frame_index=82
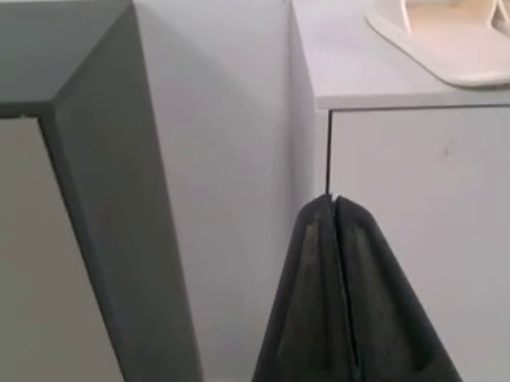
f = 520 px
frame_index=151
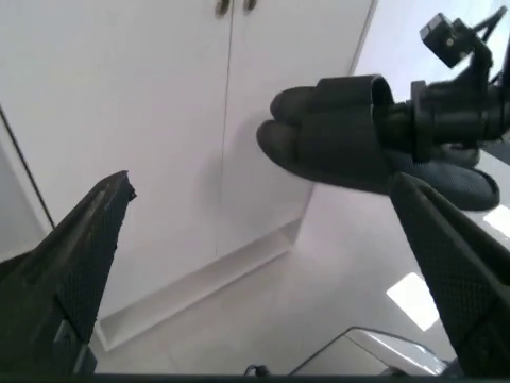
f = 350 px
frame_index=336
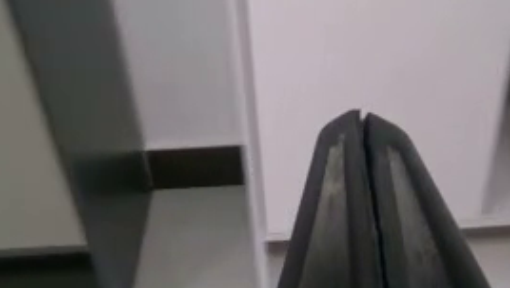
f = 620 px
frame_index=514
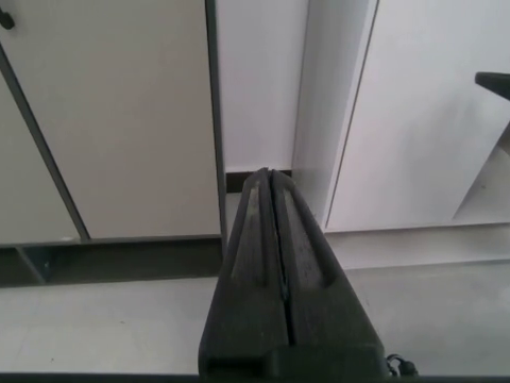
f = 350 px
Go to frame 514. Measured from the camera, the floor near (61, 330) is 58.7 cm away.
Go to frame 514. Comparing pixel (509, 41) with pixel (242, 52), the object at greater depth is pixel (242, 52).
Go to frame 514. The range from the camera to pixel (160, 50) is 38.3 cm.
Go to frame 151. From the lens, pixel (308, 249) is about 89.3 cm away.
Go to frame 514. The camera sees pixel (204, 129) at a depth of 45.4 cm.
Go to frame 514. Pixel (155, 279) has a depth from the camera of 65.8 cm.
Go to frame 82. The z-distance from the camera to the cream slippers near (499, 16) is 46.2 cm.
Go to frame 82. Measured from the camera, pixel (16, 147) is 38.1 cm away.
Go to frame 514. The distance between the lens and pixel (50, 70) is 38.4 cm.
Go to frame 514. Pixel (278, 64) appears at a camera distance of 67.7 cm.
